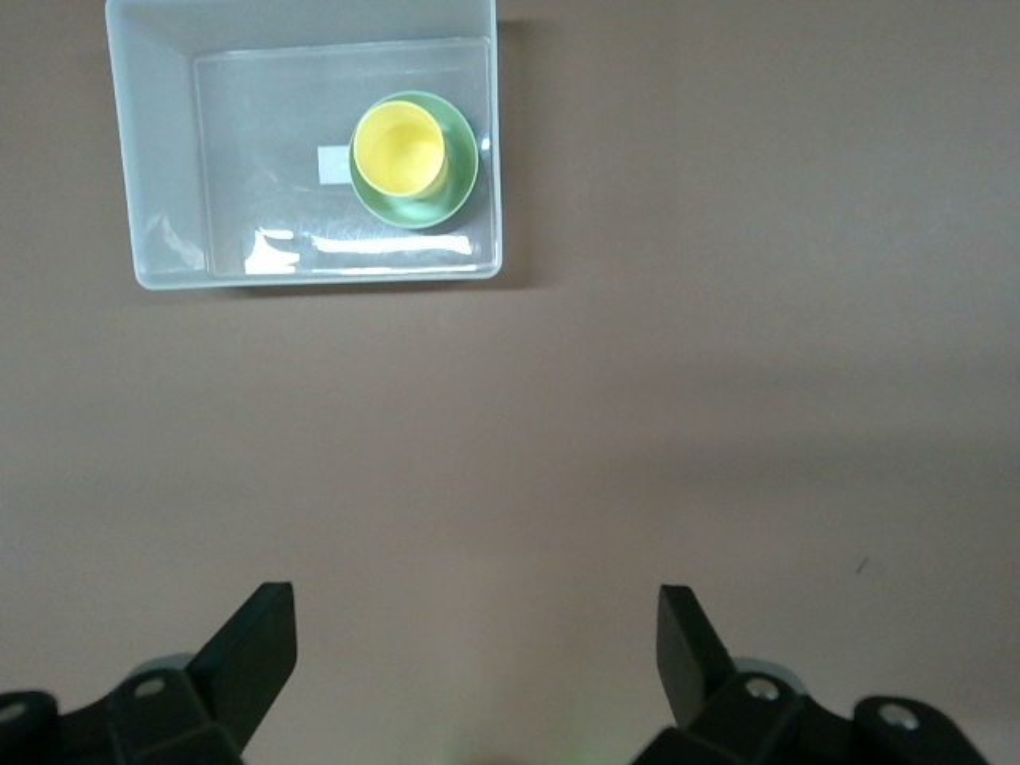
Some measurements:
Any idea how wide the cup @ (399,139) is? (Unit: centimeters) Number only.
7.6
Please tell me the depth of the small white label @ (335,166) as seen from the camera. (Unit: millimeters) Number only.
605
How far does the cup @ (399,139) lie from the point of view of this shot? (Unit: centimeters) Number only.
51.4
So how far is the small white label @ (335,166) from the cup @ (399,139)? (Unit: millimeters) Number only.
122
